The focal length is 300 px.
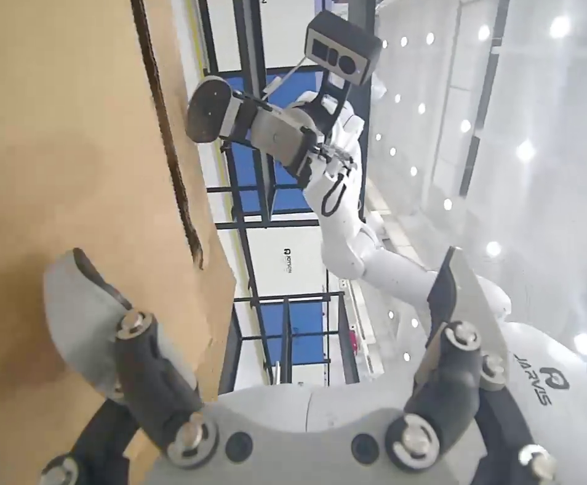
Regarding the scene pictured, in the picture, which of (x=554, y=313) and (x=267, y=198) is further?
(x=554, y=313)

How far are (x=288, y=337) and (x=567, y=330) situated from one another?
4.789 m

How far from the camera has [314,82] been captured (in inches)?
105.90

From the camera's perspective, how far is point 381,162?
649.7 centimetres

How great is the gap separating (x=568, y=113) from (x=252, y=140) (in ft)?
17.431

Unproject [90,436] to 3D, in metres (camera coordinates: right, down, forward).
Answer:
(-0.056, 0.053, 0.079)

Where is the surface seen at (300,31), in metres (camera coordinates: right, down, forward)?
(0.059, -1.830, 2.480)

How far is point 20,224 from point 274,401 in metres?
0.451

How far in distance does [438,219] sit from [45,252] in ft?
20.884

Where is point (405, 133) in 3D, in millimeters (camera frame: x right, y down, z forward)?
(2335, -2278, 6013)

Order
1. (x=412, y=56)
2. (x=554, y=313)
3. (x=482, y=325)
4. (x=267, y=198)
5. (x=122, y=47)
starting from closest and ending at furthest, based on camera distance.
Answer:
(x=482, y=325), (x=122, y=47), (x=267, y=198), (x=554, y=313), (x=412, y=56)

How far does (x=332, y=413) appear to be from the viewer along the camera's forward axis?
16.62 inches

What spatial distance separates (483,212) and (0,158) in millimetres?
6123

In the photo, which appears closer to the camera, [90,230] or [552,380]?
[90,230]

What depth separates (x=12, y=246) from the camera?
0.096 m

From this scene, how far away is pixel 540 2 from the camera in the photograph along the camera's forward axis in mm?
3635

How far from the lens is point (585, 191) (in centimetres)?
368.4

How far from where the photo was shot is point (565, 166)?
3.850 metres

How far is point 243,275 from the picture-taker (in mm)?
3607

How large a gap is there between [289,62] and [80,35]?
292.2 centimetres

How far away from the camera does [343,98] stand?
32.1 cm

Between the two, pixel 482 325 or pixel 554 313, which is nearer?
pixel 482 325

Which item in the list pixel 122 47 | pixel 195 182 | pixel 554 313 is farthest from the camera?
pixel 554 313
